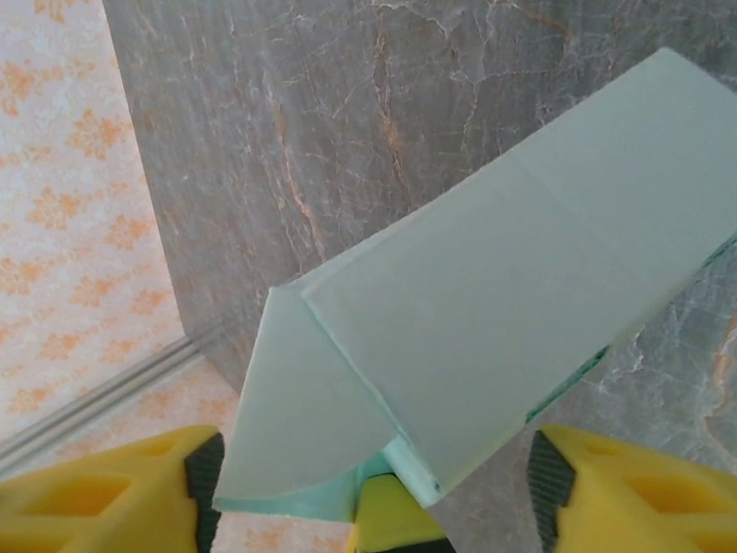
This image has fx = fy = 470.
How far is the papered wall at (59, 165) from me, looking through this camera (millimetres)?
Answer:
482
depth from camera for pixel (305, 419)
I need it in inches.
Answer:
3.5
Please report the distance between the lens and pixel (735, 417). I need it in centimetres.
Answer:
18.6
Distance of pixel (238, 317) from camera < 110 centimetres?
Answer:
yes
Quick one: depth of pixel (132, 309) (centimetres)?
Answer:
68.3
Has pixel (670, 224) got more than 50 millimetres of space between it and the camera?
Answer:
yes
